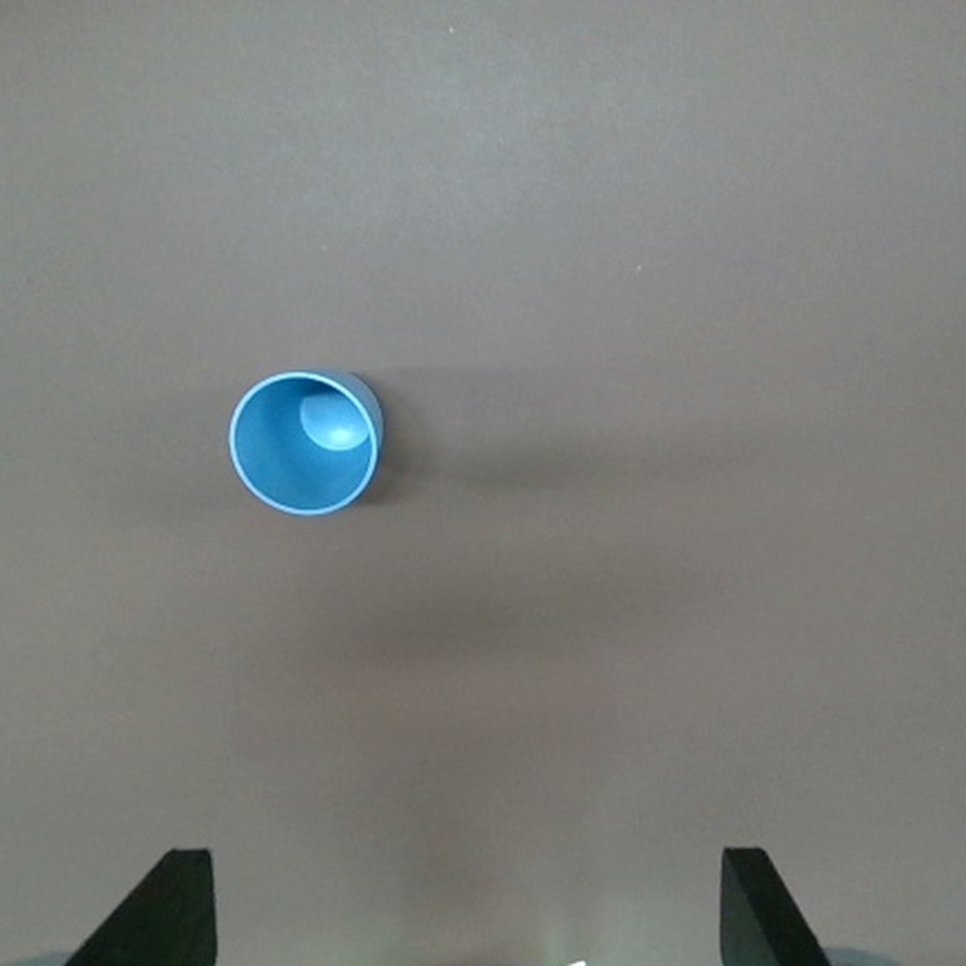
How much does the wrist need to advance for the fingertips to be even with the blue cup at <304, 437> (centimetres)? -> About 39.9 centimetres.
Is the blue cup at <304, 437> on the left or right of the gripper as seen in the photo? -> Left.
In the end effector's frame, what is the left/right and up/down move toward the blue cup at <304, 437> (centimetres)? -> 13.3 centimetres to the left, 9.5 centimetres up.
